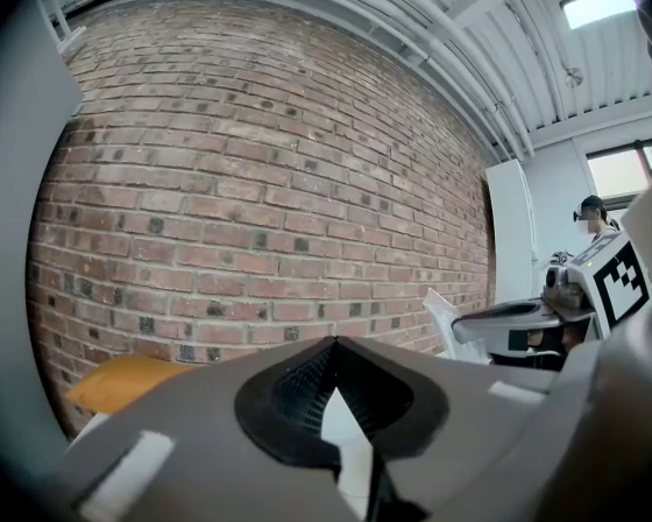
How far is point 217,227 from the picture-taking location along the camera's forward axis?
0.381m

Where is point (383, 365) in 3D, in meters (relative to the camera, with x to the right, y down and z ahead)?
(0.023, 0.042, 0.063)

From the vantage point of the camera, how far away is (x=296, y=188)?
18.04 inches

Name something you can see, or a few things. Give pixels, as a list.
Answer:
- orange padded envelope (125, 382)

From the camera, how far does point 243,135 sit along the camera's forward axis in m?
0.399

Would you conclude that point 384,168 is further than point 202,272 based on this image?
Yes

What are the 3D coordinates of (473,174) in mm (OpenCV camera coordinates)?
(1109, -652, 987)

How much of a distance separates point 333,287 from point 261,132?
19.43 inches

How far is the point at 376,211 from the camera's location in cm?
56.8

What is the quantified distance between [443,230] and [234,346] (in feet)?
3.064

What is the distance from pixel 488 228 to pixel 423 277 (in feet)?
3.254

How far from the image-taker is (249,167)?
408 mm

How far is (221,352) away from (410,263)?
26.32 inches

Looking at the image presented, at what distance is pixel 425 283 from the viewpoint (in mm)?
670

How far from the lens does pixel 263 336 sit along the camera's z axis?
41.9 centimetres

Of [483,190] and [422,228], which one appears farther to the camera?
[483,190]

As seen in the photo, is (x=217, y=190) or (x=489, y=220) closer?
(x=217, y=190)

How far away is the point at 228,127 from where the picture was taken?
0.381 metres
